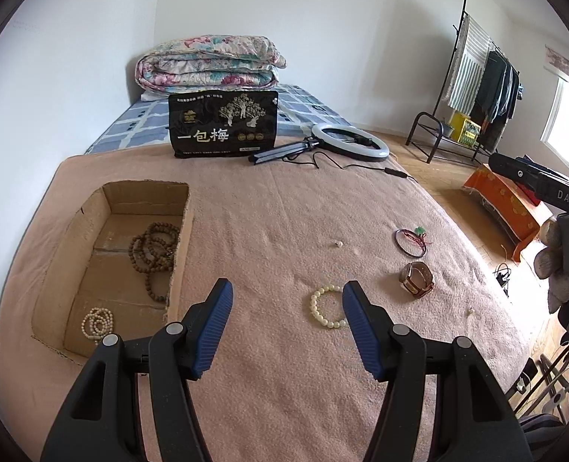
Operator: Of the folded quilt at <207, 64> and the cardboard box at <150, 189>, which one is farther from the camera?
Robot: The folded quilt.
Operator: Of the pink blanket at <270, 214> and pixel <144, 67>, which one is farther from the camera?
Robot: Pixel <144, 67>.
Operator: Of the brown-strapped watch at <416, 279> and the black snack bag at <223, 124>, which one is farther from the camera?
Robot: The black snack bag.
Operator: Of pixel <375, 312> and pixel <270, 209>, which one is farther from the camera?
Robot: Pixel <270, 209>.
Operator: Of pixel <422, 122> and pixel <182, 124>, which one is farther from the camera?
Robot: Pixel <422, 122>.
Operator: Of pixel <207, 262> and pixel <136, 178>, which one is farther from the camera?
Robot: Pixel <136, 178>.
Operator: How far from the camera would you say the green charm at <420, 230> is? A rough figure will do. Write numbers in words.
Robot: Forty-one centimetres.
